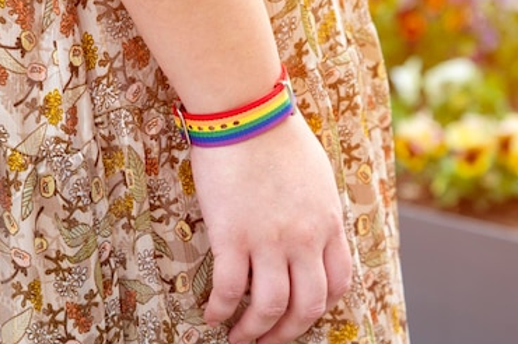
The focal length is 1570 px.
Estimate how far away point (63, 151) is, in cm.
73.4
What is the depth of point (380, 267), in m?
0.846
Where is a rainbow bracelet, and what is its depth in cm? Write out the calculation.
Location: (238, 118)
Edge pixels: (184, 134), (293, 99)
Size in pixels = √((293 - 184)² + (134 - 99)²) = 114 px
True size ≈ 5.2 cm
Depth = focal length · true size / size in pixels = 1570 · 5.2 / 114 = 71.6 cm
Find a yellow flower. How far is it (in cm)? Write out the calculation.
Location: (472, 146)
Edge pixels: (471, 115), (473, 178)
Size in pixels = √((473 - 471)² + (178 - 115)²) = 63 px
True size ≈ 6.5 cm
Depth = focal length · true size / size in pixels = 1570 · 6.5 / 63 = 162.0 cm
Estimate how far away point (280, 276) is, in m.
0.736
